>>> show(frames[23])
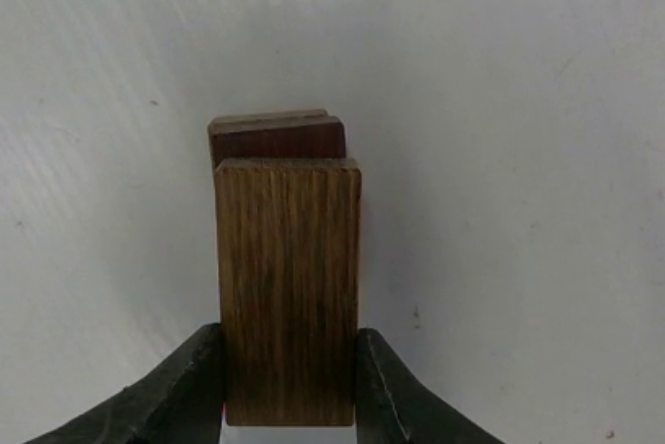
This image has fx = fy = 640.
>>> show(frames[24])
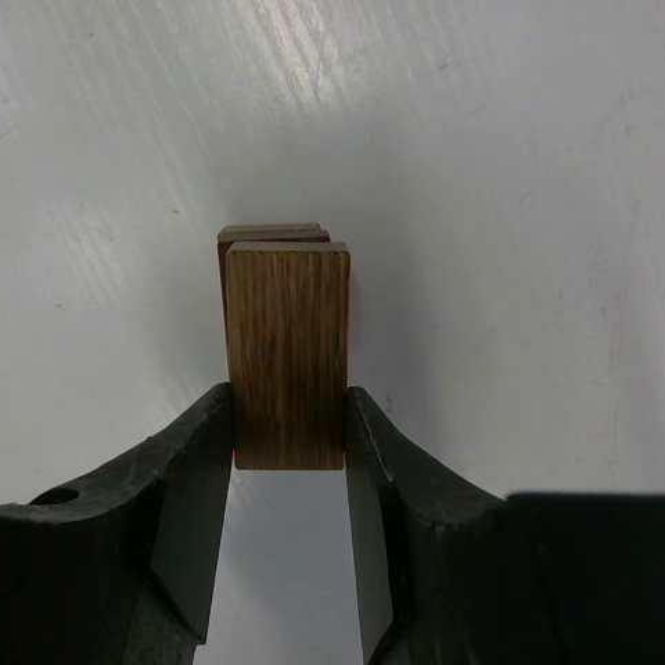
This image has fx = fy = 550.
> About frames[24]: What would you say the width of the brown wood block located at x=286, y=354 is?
Around 1.2 in.
